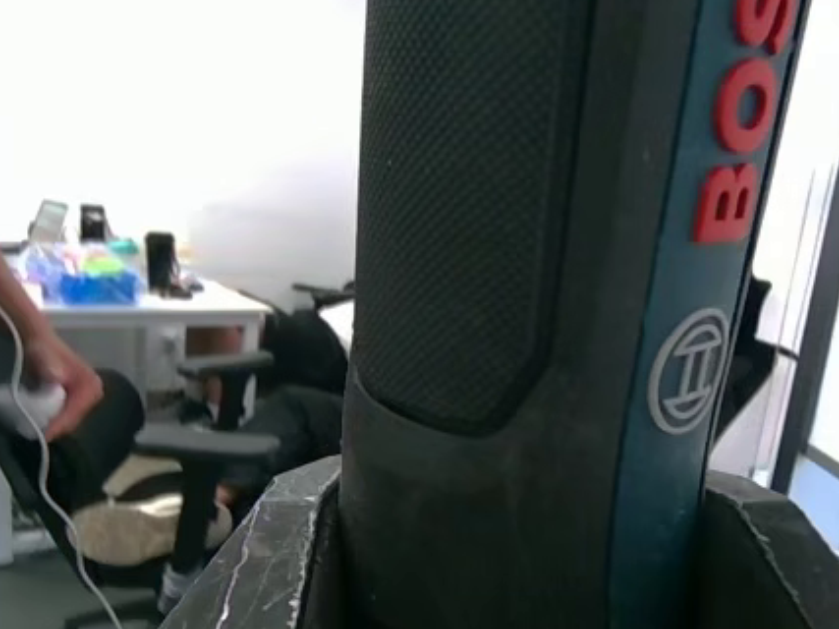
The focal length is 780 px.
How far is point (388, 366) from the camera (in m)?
0.07
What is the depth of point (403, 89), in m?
0.06
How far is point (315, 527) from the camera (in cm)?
7.5
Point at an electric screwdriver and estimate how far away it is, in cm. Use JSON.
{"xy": [574, 93], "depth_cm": 5.5}
